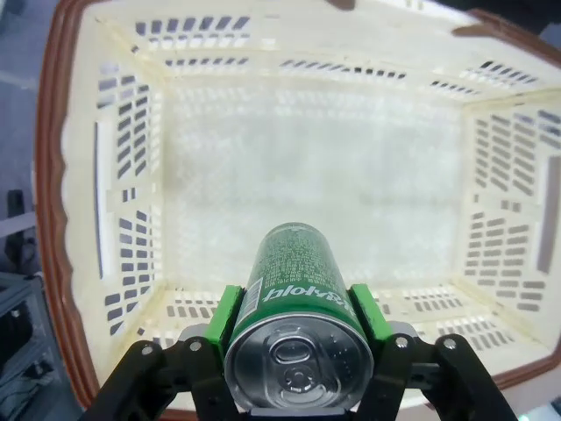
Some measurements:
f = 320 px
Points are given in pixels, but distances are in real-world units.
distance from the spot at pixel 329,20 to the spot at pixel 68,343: 0.239 m.
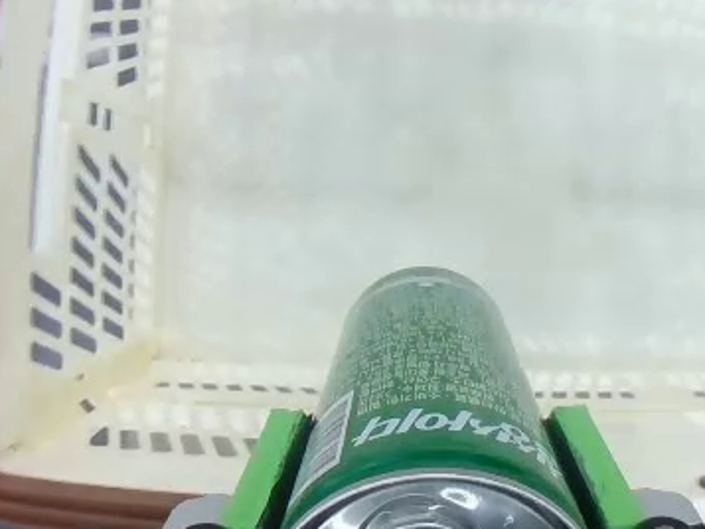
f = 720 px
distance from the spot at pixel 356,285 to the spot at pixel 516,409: 0.251 m.
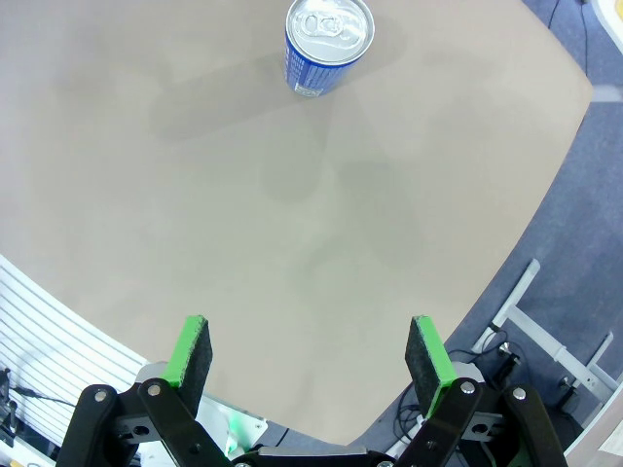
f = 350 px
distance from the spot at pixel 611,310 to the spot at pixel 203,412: 2.202 m.
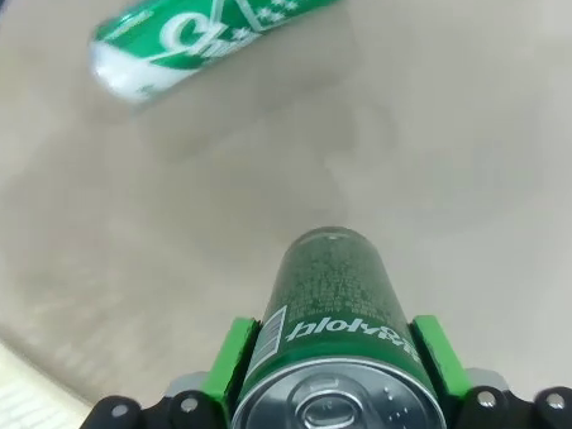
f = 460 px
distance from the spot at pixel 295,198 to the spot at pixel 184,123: 0.080 m.
